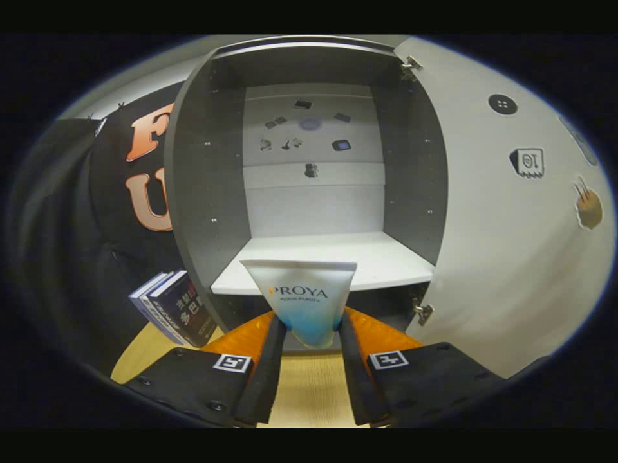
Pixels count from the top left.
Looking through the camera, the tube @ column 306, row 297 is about 9.6 cm away.
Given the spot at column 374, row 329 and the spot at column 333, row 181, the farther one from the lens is the spot at column 333, row 181.
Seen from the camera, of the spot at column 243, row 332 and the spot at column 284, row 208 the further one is the spot at column 284, row 208.
